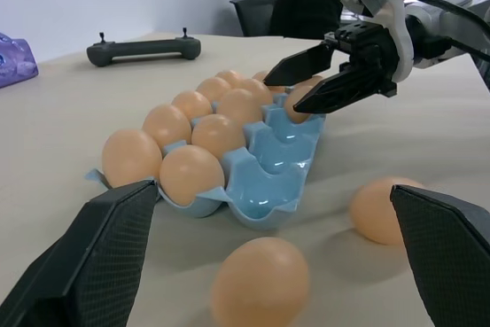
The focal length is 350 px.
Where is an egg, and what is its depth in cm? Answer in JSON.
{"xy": [261, 284], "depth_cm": 13.8}
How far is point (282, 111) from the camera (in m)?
0.307
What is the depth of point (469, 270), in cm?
6.6
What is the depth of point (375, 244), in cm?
20.2
